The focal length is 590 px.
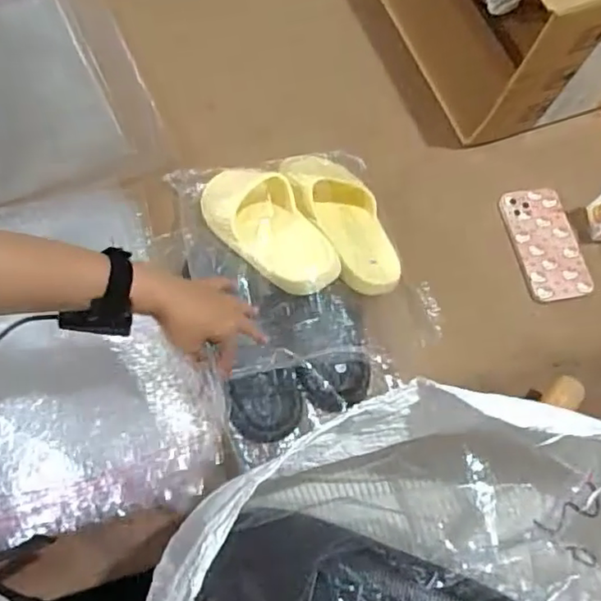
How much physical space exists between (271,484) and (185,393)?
18.9 centimetres

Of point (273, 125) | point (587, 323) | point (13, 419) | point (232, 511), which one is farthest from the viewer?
point (273, 125)

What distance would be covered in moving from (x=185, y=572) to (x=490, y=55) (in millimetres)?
843

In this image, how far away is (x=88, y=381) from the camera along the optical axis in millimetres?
682

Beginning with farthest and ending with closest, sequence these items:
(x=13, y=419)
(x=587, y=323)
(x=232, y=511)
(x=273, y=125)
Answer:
1. (x=273, y=125)
2. (x=587, y=323)
3. (x=13, y=419)
4. (x=232, y=511)

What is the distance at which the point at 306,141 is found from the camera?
882mm

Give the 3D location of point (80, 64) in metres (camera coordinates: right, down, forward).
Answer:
(-0.322, -0.341, 0.844)

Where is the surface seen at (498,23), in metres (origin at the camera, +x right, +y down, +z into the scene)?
(0.292, -0.414, 0.945)

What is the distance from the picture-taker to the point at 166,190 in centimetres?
79.4

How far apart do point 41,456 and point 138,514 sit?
0.421 ft

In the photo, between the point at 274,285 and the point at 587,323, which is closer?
the point at 274,285

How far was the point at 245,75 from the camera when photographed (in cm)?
83.5

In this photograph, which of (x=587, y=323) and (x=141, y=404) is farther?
(x=587, y=323)

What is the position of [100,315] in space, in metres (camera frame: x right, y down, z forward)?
(-0.176, 0.014, 0.500)

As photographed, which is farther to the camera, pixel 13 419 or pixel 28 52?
pixel 28 52

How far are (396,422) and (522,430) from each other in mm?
83

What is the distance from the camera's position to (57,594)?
0.606 metres

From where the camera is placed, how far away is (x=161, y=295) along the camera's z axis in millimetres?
526

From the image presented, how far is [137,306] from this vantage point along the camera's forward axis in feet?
1.714

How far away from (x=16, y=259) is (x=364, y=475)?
1.119 feet

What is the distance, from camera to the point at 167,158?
2.661 feet

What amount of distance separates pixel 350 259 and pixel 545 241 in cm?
27.4

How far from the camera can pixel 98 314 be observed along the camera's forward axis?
500mm
